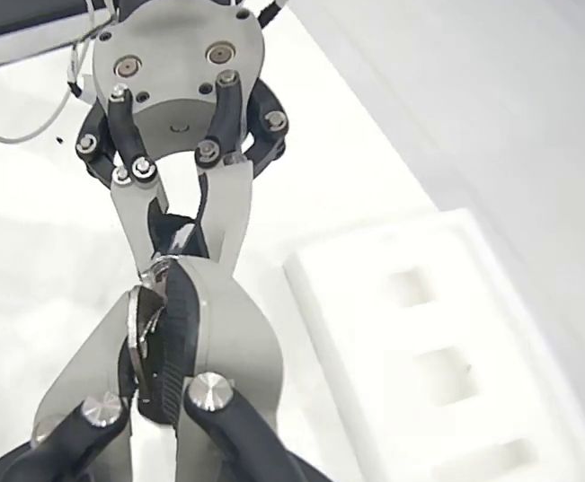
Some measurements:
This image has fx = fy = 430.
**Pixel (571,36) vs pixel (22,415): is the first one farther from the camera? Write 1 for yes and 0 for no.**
1

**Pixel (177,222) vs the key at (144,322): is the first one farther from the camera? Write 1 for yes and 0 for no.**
1

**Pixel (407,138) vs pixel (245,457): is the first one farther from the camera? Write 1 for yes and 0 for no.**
1

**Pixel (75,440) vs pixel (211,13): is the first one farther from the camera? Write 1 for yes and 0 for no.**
0

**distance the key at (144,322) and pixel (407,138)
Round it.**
The Euclidean distance from the key at (144,322) to pixel (407,138) measures 145 cm.

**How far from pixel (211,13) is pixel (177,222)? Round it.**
The segment joining pixel (177,222) and pixel (211,13) has a length of 9 cm.

